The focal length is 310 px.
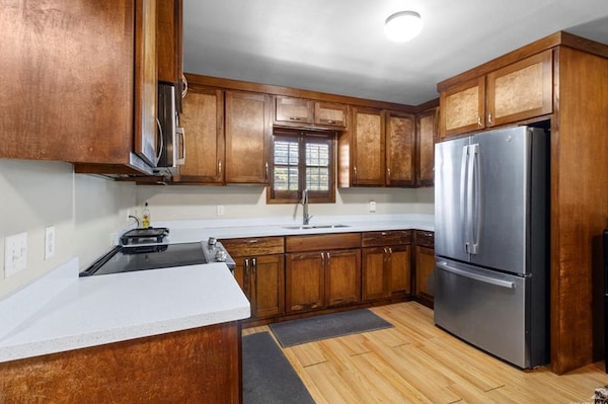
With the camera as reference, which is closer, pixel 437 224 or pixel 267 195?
pixel 437 224

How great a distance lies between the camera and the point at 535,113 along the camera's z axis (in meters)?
2.19

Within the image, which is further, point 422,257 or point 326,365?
point 422,257

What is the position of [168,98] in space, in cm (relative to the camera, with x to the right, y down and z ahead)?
(-58, -45, 133)

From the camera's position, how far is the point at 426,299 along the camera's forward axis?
333cm

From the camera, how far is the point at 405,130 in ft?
12.3

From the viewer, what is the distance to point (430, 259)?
3.24 metres

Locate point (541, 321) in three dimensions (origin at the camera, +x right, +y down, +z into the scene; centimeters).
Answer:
(168, 84, 218)

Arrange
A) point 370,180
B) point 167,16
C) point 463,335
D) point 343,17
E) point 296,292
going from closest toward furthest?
1. point 167,16
2. point 343,17
3. point 463,335
4. point 296,292
5. point 370,180

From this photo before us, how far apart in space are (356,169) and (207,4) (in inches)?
86.7

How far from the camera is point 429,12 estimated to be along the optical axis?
1.90 meters

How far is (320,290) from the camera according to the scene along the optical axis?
10.1ft

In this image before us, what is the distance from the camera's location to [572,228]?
2.15 meters

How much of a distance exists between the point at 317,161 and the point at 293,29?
177 centimetres

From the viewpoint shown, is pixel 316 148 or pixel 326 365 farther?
pixel 316 148

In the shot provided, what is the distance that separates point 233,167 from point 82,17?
7.27 feet

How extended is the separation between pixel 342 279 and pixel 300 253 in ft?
1.79

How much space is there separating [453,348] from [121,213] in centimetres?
286

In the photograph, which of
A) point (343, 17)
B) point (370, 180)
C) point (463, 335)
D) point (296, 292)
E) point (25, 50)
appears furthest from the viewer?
point (370, 180)

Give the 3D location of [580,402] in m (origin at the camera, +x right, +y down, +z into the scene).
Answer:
(1.62, 1.18, 1.82)

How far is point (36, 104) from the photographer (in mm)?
780

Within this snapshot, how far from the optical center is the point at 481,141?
2.37 m

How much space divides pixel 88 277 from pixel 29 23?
100 centimetres
